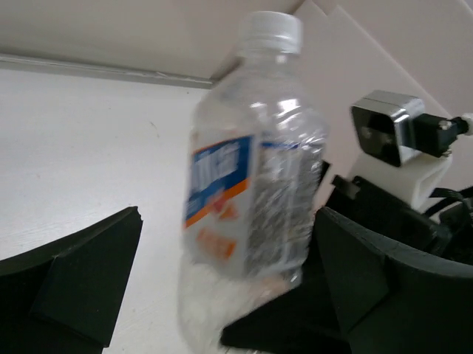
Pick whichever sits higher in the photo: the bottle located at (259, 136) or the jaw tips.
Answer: the bottle located at (259, 136)
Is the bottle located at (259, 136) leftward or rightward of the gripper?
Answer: right
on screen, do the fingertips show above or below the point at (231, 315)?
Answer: above
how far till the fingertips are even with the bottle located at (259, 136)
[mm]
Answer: 14
